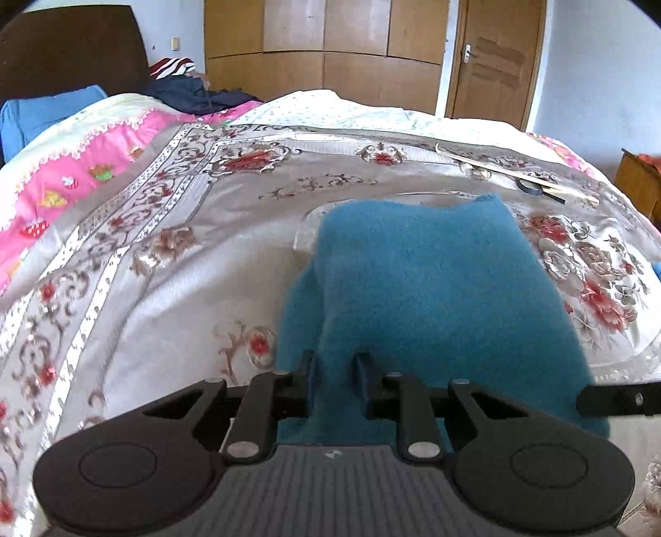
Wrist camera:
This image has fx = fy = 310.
farther item, the floral satin bedspread seen at (165, 267) vs point (142, 212) ... point (142, 212)
measured depth of point (353, 47) (cm) ... 162.1
point (202, 167) camera depth (cm) ... 52.5
distance from camera to point (274, 70) (cm) ... 172.8
point (392, 96) or point (73, 355) in front ... point (73, 355)
lens-to-point (143, 71) distance (cm) ... 84.5
